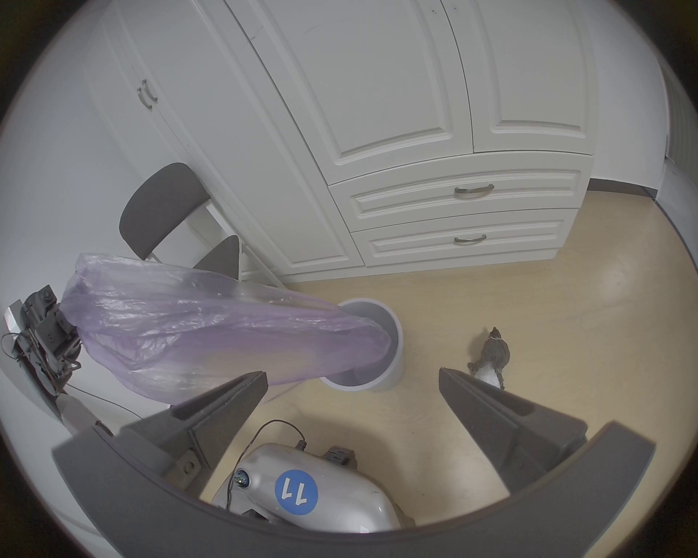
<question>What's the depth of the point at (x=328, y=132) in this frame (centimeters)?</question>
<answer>Close to 38.7 cm.</answer>
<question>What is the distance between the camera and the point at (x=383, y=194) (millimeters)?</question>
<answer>That's 505 mm.</answer>
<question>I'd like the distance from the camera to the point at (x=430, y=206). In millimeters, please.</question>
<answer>I'd say 500 mm.</answer>
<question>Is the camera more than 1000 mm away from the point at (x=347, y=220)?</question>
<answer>Nope</answer>
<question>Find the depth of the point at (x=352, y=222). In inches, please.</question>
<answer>The depth is 23.8 in.</answer>
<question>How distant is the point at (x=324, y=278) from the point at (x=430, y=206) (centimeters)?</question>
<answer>Roughly 58.8 cm in a straight line.</answer>
